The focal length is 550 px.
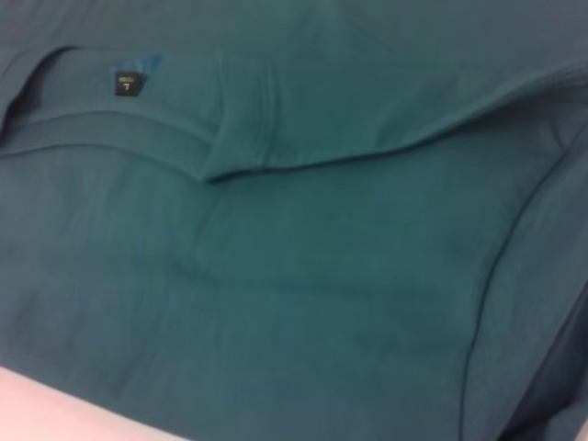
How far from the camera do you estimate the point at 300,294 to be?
9.57 inches

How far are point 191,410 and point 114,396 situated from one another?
3.9 centimetres

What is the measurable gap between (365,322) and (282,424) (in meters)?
0.052

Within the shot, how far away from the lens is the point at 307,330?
235 millimetres

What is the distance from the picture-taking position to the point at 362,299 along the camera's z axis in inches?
9.21

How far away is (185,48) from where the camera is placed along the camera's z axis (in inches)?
13.48

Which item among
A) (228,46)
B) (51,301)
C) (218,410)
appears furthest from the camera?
(228,46)

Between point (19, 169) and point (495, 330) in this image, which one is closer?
point (495, 330)

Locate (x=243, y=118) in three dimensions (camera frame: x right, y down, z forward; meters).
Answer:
(-0.030, -0.056, 0.300)

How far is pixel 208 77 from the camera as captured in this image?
12.75 inches

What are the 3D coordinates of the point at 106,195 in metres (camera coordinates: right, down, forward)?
(-0.105, -0.015, 0.306)

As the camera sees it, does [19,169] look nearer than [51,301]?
No

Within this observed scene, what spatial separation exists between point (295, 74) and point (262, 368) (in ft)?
0.518

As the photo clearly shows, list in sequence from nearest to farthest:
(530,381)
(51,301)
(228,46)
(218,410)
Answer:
(530,381) < (218,410) < (51,301) < (228,46)

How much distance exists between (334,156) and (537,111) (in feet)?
0.304

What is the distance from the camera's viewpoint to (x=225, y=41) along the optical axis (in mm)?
333

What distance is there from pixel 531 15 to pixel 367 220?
0.427ft

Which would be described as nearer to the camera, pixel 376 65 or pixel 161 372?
pixel 161 372

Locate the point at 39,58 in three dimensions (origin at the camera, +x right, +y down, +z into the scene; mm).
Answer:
(-177, -112, 383)

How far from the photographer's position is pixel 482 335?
212 mm

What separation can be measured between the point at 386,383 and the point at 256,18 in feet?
0.738

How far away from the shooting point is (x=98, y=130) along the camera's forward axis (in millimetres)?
332

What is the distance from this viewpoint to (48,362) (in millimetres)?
267
